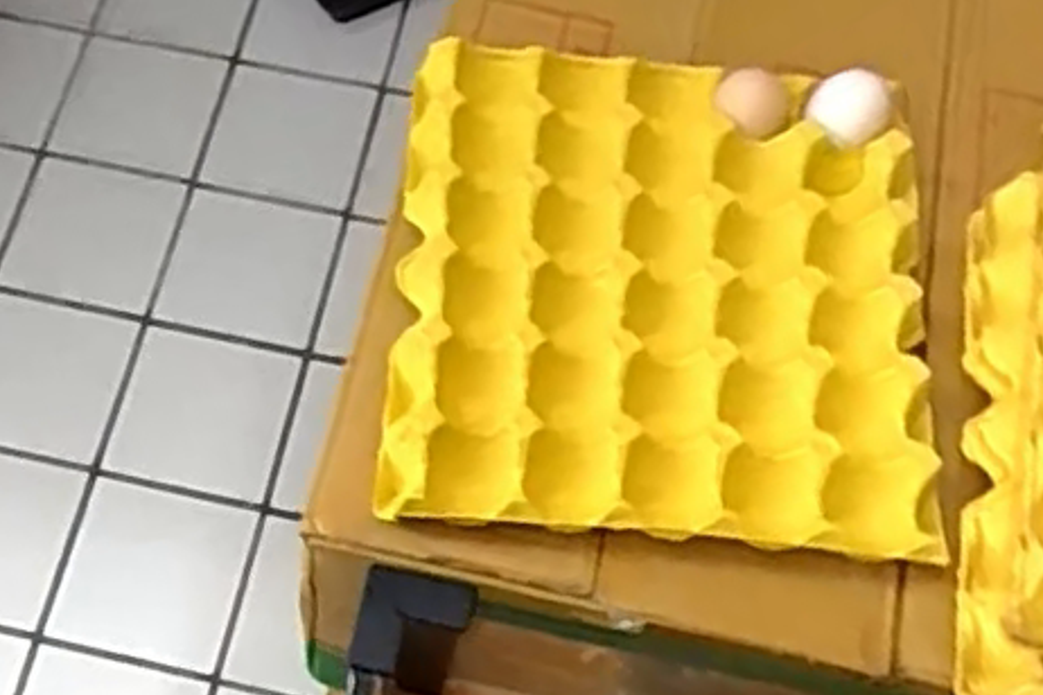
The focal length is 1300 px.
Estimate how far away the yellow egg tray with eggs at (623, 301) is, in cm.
70.5
